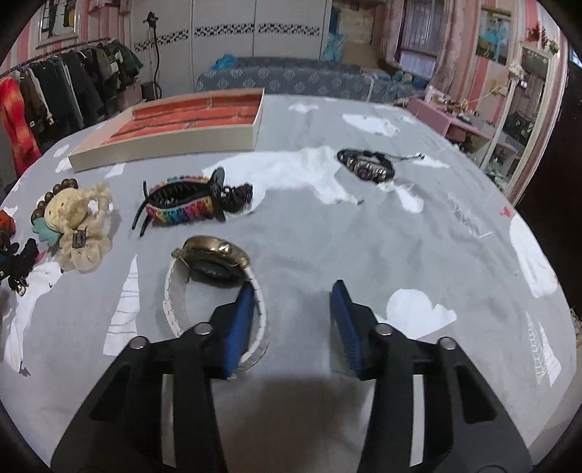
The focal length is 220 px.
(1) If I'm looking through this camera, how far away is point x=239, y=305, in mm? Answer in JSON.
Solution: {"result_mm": 94}
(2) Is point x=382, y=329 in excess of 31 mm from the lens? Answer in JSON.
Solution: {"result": true}
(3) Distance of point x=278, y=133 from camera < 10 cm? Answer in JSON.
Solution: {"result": false}
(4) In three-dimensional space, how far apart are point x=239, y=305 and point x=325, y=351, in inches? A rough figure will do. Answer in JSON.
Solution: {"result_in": 2}
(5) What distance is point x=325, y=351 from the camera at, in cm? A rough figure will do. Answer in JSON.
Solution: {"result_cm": 11}
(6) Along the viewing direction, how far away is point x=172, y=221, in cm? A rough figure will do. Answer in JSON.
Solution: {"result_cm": 17}
